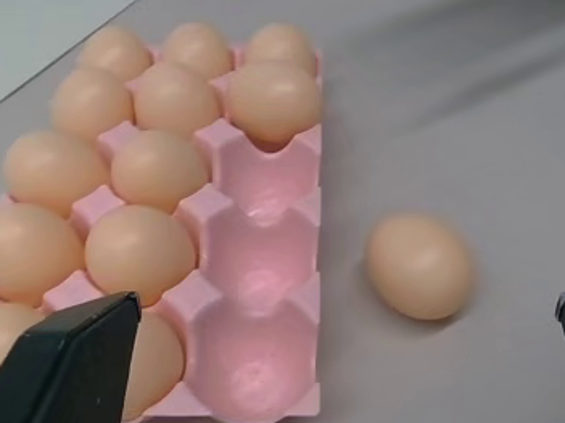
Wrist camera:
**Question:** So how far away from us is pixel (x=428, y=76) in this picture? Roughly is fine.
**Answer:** 15 in.

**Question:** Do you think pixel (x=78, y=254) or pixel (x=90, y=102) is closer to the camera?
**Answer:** Pixel (x=78, y=254).

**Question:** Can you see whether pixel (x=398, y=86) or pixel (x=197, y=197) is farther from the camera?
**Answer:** Pixel (x=398, y=86).

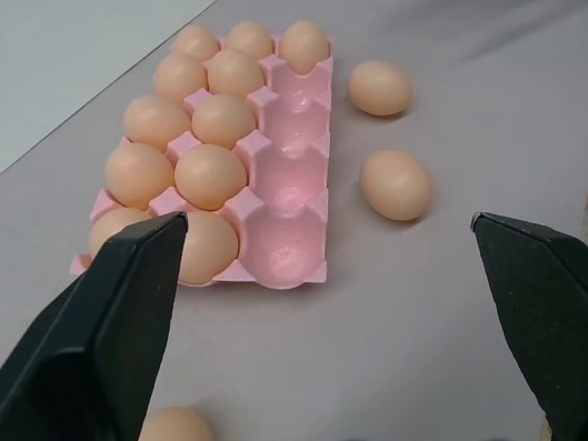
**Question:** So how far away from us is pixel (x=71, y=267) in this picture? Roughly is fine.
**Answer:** 9 in.

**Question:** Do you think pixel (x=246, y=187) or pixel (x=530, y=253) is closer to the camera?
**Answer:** Pixel (x=530, y=253).

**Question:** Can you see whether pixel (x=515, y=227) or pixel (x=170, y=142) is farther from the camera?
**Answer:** Pixel (x=170, y=142).

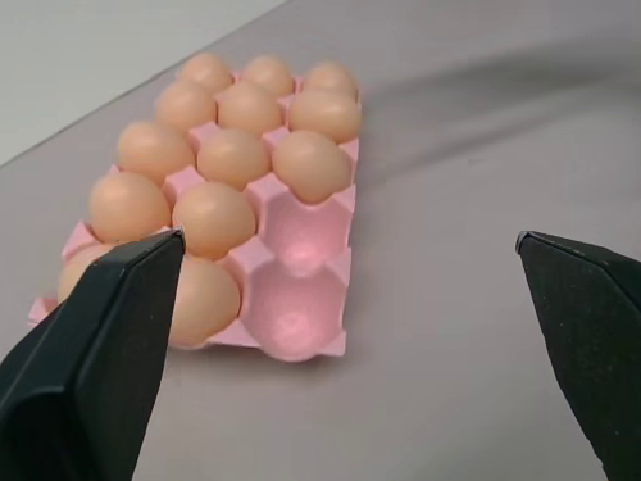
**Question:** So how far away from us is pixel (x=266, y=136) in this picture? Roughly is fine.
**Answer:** 12 in.

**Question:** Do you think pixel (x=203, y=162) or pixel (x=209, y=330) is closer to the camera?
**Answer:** Pixel (x=209, y=330).

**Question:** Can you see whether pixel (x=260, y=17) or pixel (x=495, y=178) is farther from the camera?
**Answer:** Pixel (x=260, y=17).

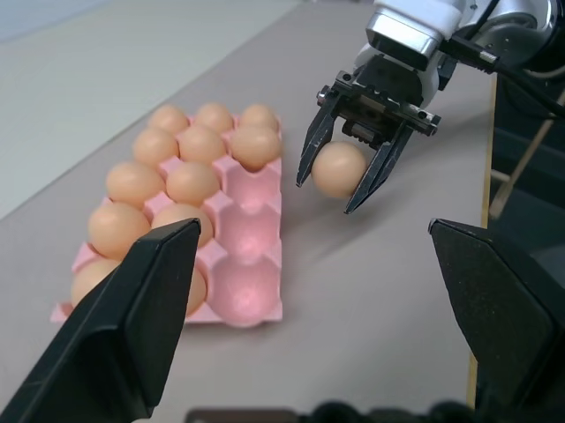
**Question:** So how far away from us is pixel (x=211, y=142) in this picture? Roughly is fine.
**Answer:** 12 in.

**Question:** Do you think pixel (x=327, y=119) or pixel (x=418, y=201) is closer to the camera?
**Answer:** Pixel (x=327, y=119).

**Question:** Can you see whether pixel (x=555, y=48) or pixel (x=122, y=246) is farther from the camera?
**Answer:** Pixel (x=555, y=48).

